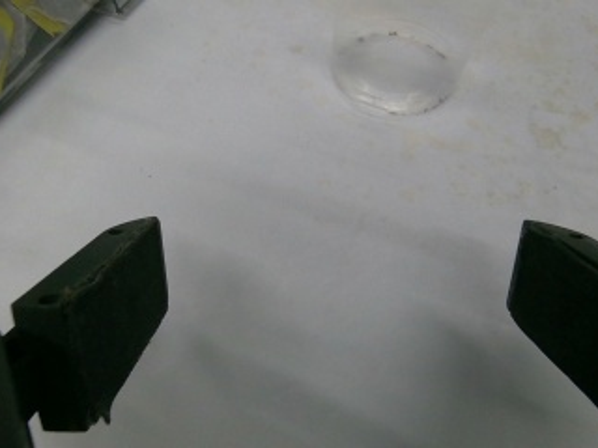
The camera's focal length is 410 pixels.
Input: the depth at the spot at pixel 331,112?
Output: Around 0.156 m
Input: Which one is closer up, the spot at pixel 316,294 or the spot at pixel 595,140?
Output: The spot at pixel 316,294
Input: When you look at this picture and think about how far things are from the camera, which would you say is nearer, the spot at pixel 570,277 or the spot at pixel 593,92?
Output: The spot at pixel 570,277
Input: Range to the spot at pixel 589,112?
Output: Around 0.160 m
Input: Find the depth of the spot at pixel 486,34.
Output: Around 0.181 m
